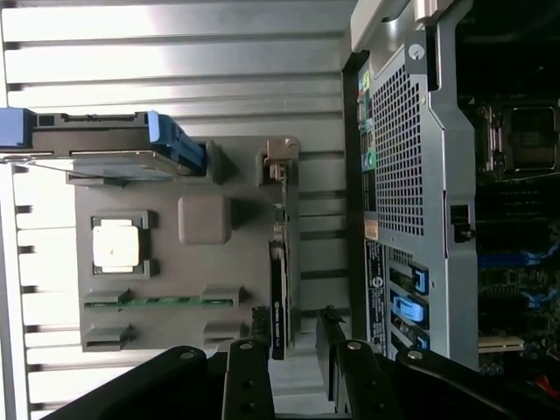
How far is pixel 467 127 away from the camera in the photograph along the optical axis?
17.8 centimetres

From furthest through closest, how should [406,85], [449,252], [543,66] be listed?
[543,66]
[406,85]
[449,252]

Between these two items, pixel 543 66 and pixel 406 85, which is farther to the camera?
pixel 543 66

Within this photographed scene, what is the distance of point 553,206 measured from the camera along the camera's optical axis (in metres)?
0.331

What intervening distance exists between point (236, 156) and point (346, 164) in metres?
0.107

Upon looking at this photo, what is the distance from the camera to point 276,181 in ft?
1.050

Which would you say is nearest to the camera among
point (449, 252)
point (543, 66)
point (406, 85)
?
point (449, 252)

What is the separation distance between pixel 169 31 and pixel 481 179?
338 millimetres

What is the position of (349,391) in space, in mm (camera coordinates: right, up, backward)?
(17, -42, -81)

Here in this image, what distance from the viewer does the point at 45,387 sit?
0.348 metres

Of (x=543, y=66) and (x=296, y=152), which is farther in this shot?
(x=543, y=66)

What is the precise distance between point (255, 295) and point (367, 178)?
15.6 cm

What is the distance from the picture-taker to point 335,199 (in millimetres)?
347

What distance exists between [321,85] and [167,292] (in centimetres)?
25.7

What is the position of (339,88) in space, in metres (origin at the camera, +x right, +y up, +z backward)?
(0.060, 0.126, -0.345)

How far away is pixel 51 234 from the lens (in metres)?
0.342

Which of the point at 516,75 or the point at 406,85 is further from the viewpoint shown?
the point at 516,75

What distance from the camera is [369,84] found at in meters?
0.293

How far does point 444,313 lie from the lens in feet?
0.598

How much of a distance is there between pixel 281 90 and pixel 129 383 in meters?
0.310

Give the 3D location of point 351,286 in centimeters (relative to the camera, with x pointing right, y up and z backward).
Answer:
(7.1, -7.1, -33.7)

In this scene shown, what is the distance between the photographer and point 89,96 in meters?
0.339

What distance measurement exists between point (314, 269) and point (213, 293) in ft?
0.337
